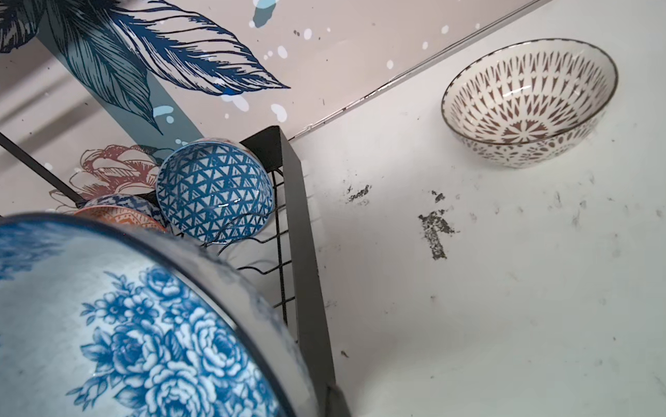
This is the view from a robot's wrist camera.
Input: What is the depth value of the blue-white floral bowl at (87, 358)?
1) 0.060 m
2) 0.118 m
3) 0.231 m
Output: 2) 0.118 m
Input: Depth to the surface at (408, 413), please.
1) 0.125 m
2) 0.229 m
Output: 2) 0.229 m
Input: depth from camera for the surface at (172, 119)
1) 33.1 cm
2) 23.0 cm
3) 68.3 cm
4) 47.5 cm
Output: 4) 47.5 cm
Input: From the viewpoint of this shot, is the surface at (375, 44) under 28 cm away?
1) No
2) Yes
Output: 1) No
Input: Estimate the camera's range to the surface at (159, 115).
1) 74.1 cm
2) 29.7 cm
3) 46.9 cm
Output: 3) 46.9 cm
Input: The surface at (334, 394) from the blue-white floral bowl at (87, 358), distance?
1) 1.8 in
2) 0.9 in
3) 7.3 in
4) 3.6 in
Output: 4) 3.6 in
